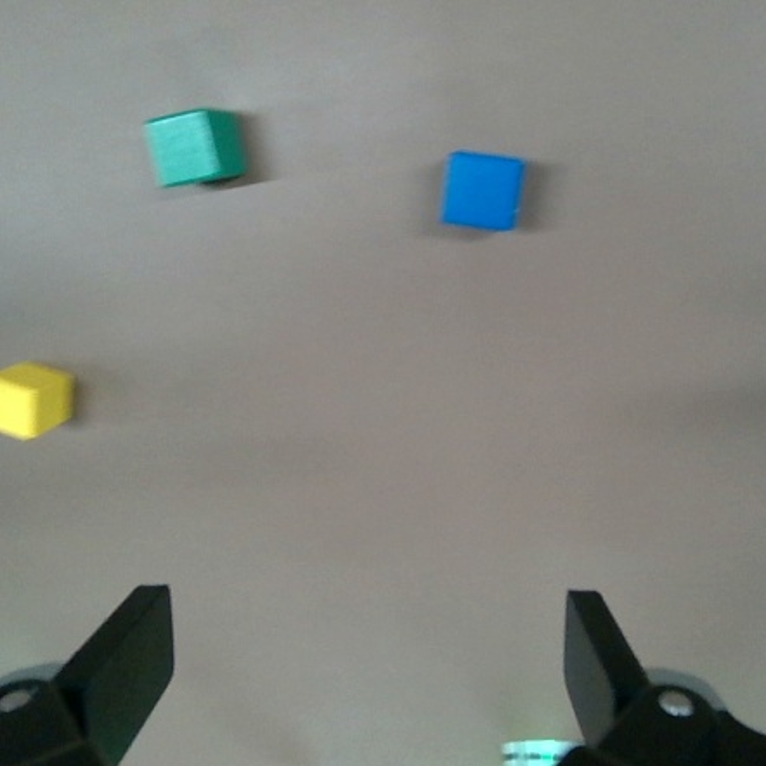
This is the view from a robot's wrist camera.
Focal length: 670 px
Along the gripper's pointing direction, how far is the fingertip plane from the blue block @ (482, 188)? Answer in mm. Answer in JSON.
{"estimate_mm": 318}
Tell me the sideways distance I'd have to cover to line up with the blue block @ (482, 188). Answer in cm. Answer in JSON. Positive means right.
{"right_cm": 5.7}
